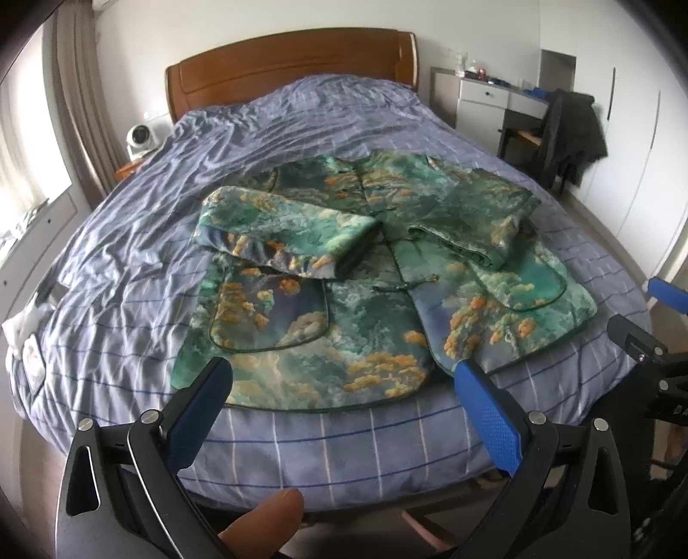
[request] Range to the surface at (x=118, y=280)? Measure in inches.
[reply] Roughly 14.9 in from the viewpoint.
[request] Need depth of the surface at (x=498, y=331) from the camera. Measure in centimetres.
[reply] It's 25.4 cm away.
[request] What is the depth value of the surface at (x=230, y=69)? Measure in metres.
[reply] Roughly 1.254 m.
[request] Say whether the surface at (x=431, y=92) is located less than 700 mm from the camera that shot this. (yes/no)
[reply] no
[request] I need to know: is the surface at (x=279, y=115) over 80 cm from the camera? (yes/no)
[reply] yes
